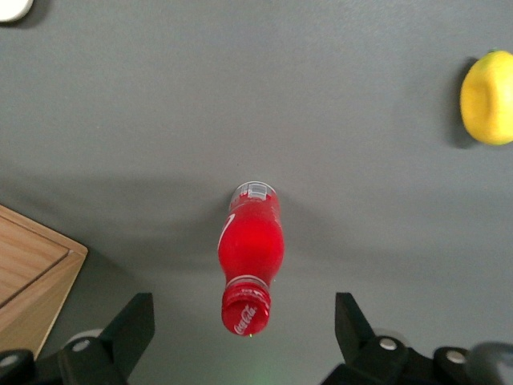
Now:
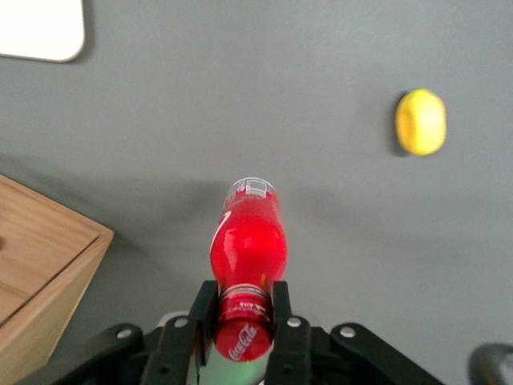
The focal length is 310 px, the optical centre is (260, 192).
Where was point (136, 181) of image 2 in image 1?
[114, 183]
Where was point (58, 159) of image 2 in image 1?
[13, 155]
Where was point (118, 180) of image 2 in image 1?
[90, 181]
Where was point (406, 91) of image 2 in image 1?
[477, 56]
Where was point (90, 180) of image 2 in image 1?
[55, 182]
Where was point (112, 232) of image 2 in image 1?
[85, 248]
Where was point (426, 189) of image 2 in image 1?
[495, 191]
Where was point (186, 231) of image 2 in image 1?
[179, 247]
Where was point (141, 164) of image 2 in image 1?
[119, 160]
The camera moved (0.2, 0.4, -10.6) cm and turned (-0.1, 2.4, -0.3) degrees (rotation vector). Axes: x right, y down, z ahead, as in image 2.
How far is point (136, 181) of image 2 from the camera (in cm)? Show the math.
Match in image 1: (114, 183)
Lens distortion: small
With the camera's turn undone = (114, 183) rotated by (0.1, -2.4, 0.3) degrees = (98, 181)
Shift in x = 98 - 136 = -38 px
Pixels from centre = 98 - 260 = -162 px
Depth = (focal length * move right - pixels from centre * move ahead) / shift = (310 * 0.2 - (-162) * (-10.6)) / (-38) = (62 - 1717.2) / (-38) = -1655.2 / (-38) = 43.6 cm
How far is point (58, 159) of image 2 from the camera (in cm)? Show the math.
Match in image 1: (13, 155)
Lens distortion: small
With the camera's turn undone = (13, 155) rotated by (0.1, -2.4, 0.3) degrees = (-9, 152)
Shift in x = -9 - 58 = -67 px
Pixels from centre = -9 - 260 = -269 px
Depth = (focal length * move right - pixels from centre * move ahead) / shift = (310 * 0.2 - (-269) * (-10.6)) / (-67) = (62 - 2851.4) / (-67) = -2789.4 / (-67) = 41.6 cm
